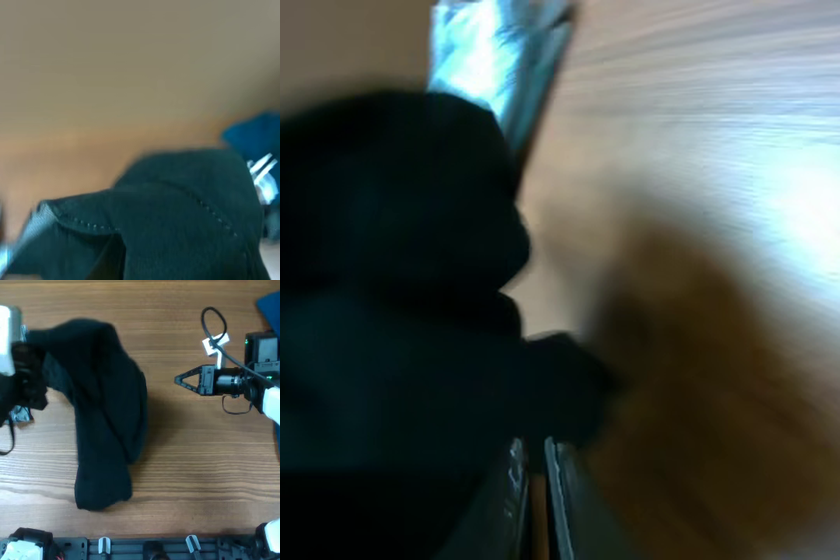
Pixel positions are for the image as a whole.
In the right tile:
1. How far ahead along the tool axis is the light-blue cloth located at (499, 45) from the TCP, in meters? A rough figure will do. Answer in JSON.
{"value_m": 0.43}
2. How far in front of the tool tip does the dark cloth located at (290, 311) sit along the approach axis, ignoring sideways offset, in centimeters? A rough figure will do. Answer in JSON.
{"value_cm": 8}
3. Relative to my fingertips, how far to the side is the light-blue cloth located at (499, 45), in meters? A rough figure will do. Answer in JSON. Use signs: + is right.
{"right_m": -0.05}
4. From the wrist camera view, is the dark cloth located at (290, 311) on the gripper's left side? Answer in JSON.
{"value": true}
